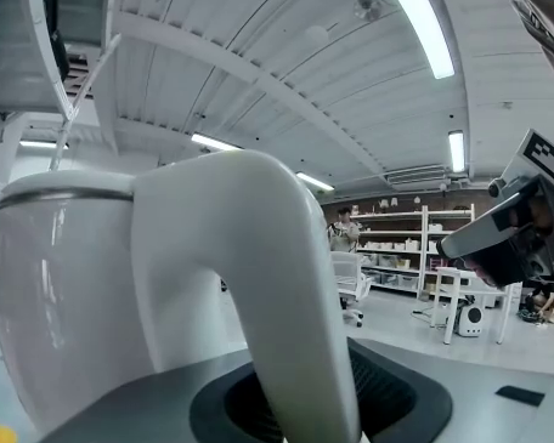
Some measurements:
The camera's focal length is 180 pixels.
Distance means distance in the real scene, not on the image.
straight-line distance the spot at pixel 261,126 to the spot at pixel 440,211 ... 3.79 m
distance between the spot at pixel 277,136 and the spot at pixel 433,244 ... 3.74 m
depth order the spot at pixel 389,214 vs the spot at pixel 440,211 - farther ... The spot at pixel 389,214
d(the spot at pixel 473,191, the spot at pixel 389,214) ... 1.97 m
